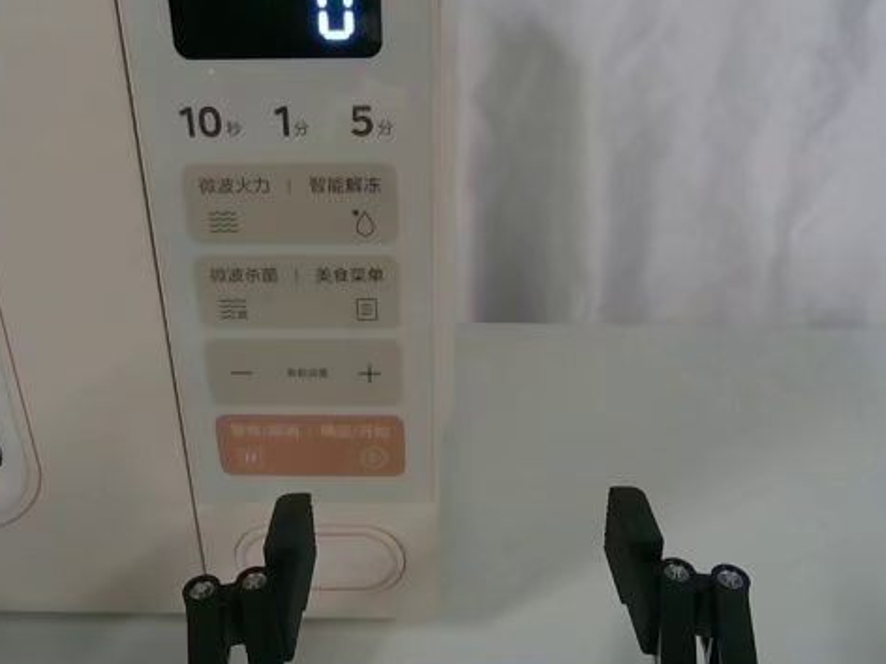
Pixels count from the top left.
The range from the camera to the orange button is 0.232 m.
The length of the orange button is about 0.058 m.
